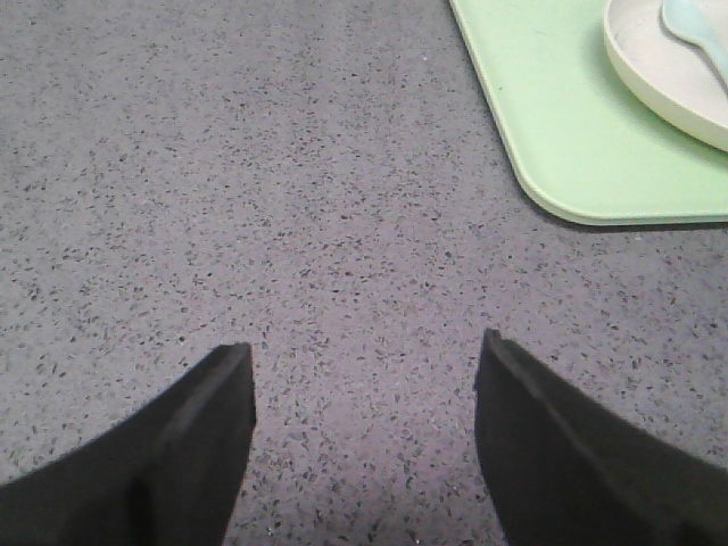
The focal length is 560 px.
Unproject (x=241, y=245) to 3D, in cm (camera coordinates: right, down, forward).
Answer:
(-5.6, -0.1, 25.4)

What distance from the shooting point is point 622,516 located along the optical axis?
0.067m

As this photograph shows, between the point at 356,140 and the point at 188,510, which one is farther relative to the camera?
the point at 356,140

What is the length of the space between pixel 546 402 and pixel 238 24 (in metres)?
0.349

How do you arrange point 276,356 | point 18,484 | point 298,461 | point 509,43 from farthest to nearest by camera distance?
point 509,43, point 276,356, point 298,461, point 18,484

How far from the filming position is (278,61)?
1.141 feet

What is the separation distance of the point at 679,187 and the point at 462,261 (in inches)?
5.26

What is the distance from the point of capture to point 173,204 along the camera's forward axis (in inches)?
10.50

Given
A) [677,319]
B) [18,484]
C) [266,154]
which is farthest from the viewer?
[266,154]

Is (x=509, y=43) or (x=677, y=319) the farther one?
(x=509, y=43)

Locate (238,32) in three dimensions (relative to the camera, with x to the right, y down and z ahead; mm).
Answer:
(-82, -140, 365)

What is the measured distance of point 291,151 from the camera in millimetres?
297

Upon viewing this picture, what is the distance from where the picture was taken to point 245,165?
0.942 ft

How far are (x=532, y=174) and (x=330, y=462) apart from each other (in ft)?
0.556

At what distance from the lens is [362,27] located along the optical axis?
38.0cm

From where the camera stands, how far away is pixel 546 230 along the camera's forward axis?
27.5 cm

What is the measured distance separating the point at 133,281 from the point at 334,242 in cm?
8.8

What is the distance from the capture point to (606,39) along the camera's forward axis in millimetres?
342

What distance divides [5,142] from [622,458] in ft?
1.029

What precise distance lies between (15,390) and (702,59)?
0.426m

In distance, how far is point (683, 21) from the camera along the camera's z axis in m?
0.389

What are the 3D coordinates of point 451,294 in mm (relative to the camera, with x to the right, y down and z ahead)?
(38, 20, 246)

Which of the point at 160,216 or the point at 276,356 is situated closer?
the point at 276,356
